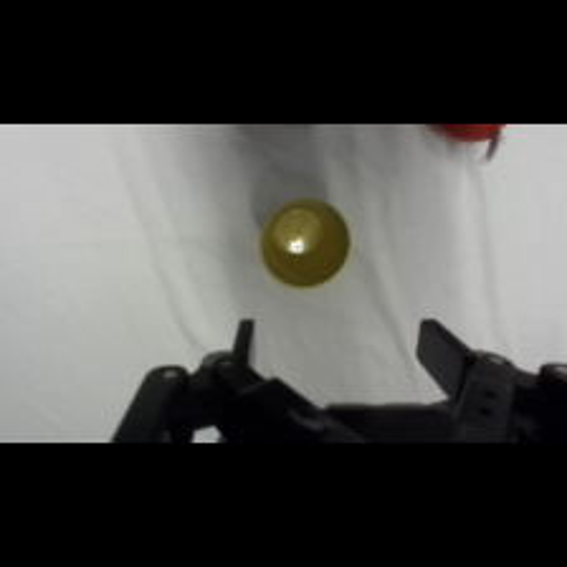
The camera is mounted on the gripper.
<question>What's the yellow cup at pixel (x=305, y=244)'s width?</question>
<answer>0.095 m.</answer>
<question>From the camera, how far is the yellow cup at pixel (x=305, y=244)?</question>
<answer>0.338 m.</answer>
